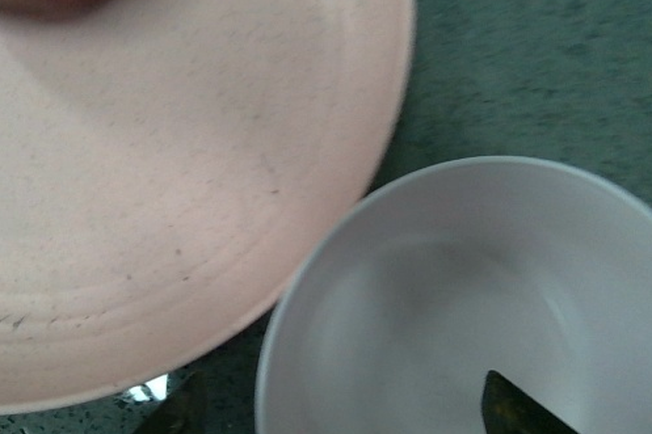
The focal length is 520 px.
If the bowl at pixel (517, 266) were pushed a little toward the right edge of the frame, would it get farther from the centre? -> yes
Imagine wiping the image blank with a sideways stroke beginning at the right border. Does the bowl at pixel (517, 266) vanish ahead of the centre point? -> yes
